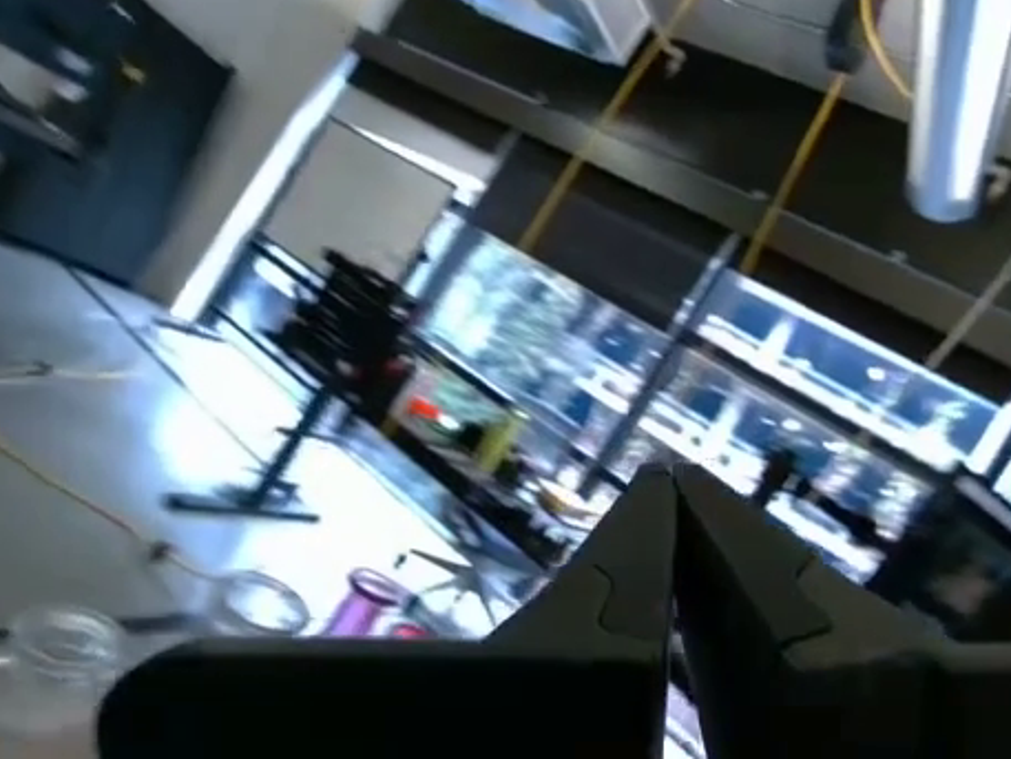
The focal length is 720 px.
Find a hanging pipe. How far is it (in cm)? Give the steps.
Pixel: (963, 87)
Edges: (914, 87), (1007, 94)
Apparent span = sqrt((1007 - 914)^2 + (94 - 87)^2) = 93 px
True span: about 22.8 cm
Distance from the camera = focal length * true span / apparent span = 720 * 22.8 / 93 = 176.5 cm
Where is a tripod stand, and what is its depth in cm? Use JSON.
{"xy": [304, 441], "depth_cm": 324.2}
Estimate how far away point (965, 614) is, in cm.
106.7
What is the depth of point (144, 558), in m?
2.45
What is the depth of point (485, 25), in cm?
436.8
